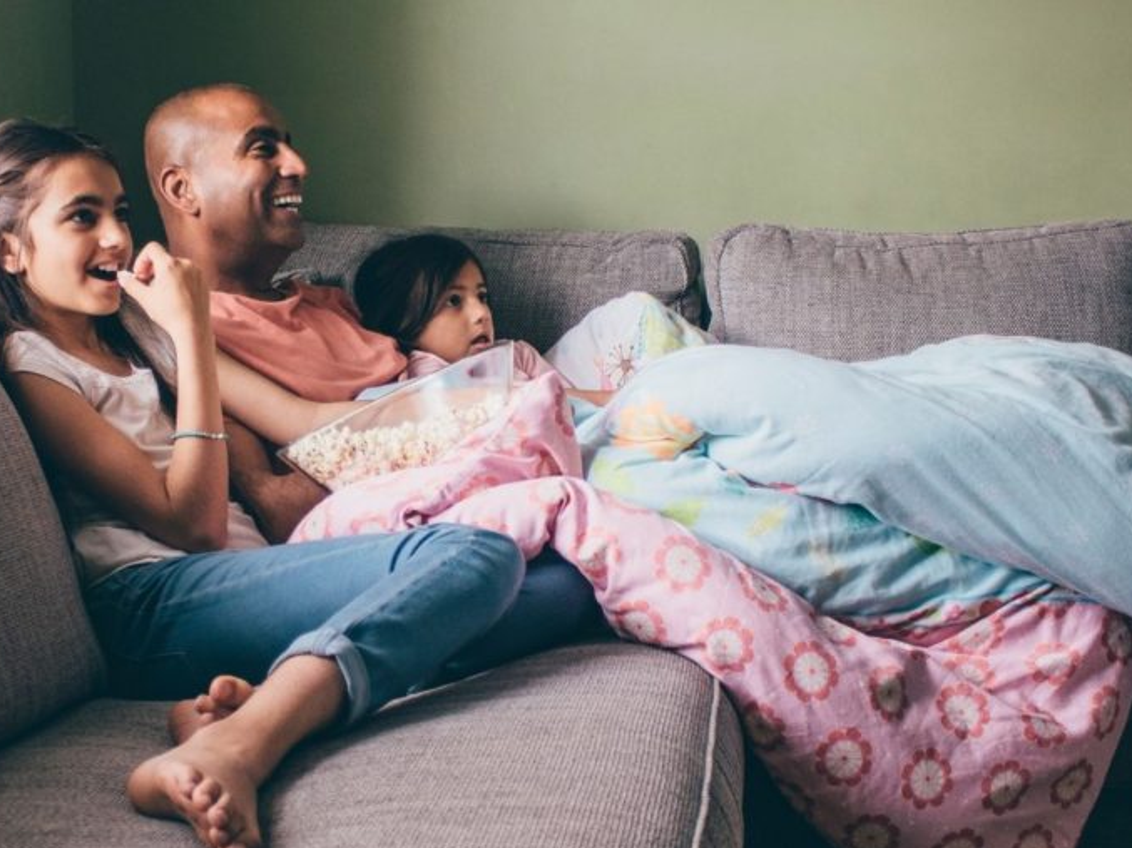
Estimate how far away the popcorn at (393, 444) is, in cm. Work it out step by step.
Opposite edges: (285, 458), (503, 397)
True size ≈ 28.1 cm
Size in pixels = √((503 - 285)² + (458 - 397)²) = 226 px
Focal length ≈ 1260 px
Depth = focal length · true size / size in pixels = 1260 · 28.1 / 226 = 156.7 cm
